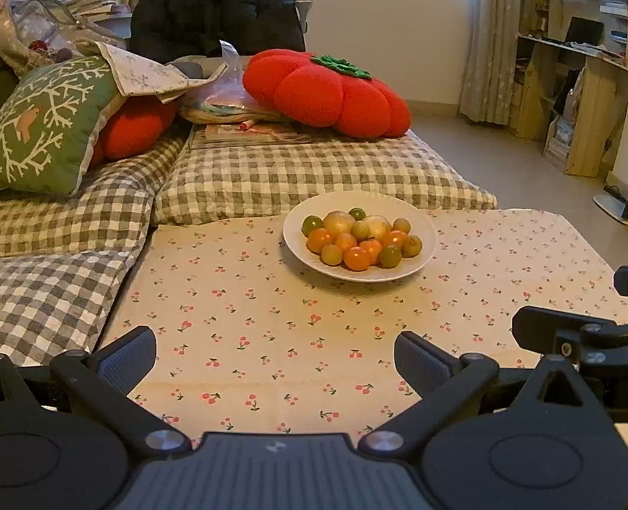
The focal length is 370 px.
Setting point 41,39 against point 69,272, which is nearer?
point 69,272

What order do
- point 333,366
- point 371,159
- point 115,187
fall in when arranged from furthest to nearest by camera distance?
point 371,159
point 115,187
point 333,366

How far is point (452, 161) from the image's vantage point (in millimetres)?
1832

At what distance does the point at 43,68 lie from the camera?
1.922 feet

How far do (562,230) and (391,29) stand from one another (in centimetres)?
212.6

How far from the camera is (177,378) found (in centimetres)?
35.9

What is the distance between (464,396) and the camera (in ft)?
0.25

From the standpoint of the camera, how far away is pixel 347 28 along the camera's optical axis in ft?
7.05

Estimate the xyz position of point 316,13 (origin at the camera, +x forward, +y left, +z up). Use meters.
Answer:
(2.079, -0.054, 1.577)

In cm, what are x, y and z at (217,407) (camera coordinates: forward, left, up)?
(33.4, 9.2, -15.0)

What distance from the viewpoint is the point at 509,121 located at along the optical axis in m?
2.28

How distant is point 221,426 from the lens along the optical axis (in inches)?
12.50

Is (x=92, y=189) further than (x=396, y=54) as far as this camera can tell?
No

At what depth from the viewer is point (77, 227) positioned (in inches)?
19.20

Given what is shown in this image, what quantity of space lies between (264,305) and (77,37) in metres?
1.03

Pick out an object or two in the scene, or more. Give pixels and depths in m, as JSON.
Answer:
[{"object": "fruits", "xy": [359, 239], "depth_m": 0.505}, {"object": "white plate", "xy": [424, 236], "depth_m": 0.508}, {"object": "checked cushion", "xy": [312, 174], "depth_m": 0.614}, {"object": "cherry-printed tablecloth", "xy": [266, 333], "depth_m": 0.416}]

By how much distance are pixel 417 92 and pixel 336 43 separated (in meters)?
0.67

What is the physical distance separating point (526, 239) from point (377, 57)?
214.4 centimetres
